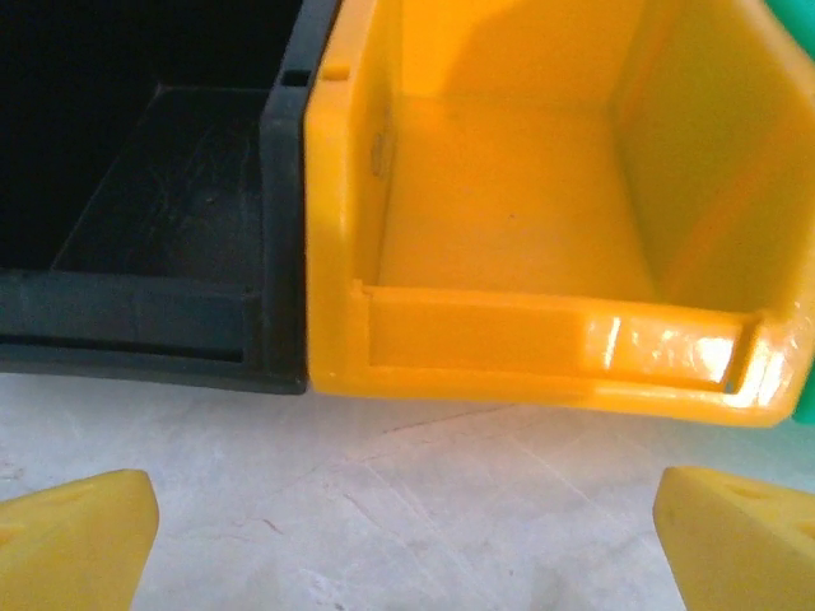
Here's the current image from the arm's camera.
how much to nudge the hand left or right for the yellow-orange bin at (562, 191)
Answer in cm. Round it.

right by 7 centimeters

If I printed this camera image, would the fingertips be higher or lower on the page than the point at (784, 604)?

higher

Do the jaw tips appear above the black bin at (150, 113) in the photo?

no

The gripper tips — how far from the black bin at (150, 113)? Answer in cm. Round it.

23 centimeters

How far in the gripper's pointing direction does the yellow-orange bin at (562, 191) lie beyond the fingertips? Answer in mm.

141 millimeters

